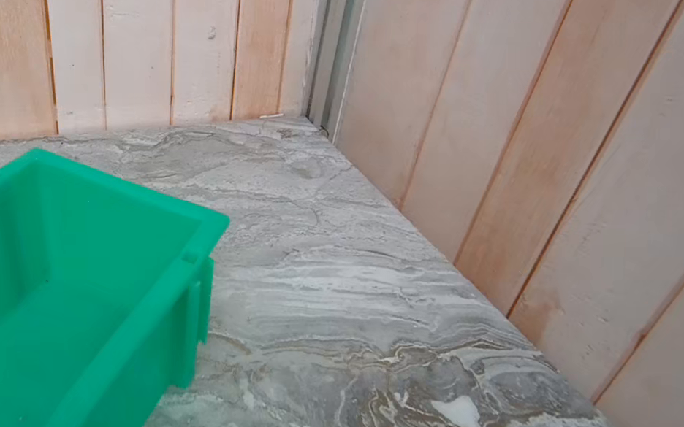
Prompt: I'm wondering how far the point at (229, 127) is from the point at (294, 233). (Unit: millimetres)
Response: roughly 163 millimetres

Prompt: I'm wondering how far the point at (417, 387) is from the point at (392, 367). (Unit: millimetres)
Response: roughly 15 millimetres

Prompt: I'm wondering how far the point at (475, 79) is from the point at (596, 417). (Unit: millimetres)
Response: roughly 223 millimetres

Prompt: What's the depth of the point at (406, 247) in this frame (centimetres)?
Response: Approximately 38.0 centimetres.

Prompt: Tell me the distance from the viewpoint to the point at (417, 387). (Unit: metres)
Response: Roughly 0.284 metres.

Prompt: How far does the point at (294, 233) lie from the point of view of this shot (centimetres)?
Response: It's roughly 36.4 centimetres from the lens.

